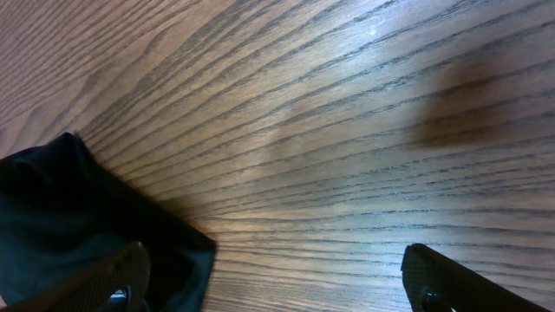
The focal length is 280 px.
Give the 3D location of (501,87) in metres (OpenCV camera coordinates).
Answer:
(0.085, -0.025, 0.105)

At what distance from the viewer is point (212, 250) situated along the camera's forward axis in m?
0.206

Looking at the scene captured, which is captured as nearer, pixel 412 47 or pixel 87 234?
pixel 412 47

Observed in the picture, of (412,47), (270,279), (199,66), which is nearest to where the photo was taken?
(412,47)

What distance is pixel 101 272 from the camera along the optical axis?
0.231ft

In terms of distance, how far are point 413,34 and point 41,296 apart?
140mm

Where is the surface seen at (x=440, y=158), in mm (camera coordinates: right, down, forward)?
(72, 1, 122)

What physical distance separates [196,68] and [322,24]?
0.248ft

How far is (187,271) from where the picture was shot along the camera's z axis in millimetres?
220

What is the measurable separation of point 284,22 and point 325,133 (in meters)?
0.056

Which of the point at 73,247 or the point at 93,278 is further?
the point at 73,247

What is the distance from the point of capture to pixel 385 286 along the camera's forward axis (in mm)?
154

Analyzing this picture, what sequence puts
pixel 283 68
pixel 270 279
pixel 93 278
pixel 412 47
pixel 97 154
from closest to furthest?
1. pixel 93 278
2. pixel 412 47
3. pixel 283 68
4. pixel 270 279
5. pixel 97 154

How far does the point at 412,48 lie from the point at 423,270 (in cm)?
8.4

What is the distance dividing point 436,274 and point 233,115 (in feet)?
0.398

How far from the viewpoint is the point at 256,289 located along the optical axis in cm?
20.0

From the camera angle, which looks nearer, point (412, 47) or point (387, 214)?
point (412, 47)

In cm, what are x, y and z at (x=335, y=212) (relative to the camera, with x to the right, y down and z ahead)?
(3.3, 3.1, 15.3)

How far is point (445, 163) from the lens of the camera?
121 mm

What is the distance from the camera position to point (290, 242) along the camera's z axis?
173 millimetres

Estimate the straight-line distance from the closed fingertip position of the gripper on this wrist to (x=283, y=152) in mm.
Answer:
70

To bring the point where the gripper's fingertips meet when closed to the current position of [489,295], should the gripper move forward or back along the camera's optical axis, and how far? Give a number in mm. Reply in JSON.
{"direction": "back", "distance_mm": 36}

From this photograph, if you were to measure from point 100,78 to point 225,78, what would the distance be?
0.351ft

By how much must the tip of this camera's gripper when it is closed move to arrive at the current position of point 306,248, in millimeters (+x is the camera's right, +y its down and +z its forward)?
(19, 21, 74)

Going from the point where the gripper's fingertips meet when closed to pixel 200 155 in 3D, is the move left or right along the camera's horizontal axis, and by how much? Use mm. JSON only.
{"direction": "left", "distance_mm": 47}

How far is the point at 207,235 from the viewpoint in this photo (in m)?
0.203

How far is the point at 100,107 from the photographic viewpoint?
20.8 centimetres
